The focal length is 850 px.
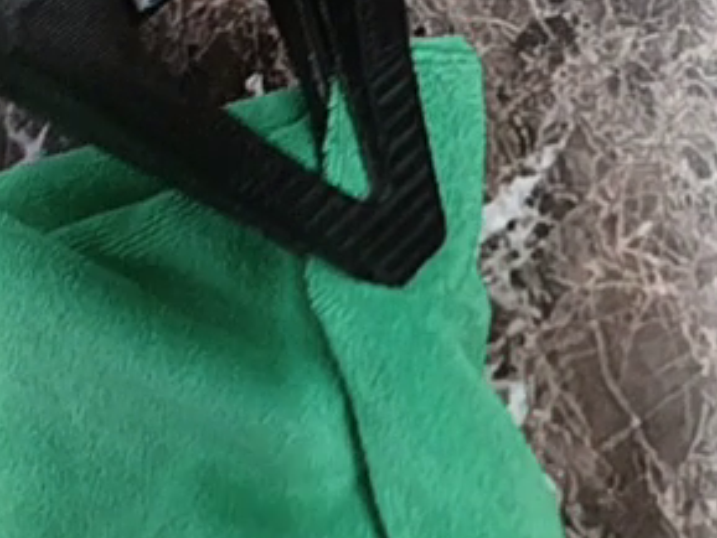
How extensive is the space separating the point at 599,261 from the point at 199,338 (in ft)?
0.273

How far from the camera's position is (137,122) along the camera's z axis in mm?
108

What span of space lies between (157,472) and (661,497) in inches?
4.04

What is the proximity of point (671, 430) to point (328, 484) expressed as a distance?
7.1 centimetres

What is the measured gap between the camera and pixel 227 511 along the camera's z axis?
15.9 centimetres

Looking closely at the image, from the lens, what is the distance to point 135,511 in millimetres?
166

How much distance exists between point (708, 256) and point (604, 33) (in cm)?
5.5

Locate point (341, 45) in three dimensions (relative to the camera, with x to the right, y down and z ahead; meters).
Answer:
(-0.003, -0.034, 0.128)

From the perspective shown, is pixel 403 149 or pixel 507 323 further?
pixel 507 323

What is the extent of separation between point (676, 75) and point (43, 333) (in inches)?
5.79

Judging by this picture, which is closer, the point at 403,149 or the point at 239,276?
the point at 403,149

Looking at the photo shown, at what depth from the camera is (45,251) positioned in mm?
174

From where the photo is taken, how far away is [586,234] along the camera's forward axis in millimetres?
175

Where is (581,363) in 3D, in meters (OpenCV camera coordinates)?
(0.046, 0.020, 0.171)

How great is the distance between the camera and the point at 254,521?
15.6 cm

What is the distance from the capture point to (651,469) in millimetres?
164

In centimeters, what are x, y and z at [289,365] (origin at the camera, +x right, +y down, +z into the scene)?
(-1.3, 1.8, 15.9)

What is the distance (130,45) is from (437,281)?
0.215ft

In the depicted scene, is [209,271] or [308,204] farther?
[209,271]

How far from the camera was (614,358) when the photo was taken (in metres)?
0.170

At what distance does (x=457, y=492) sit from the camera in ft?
0.439
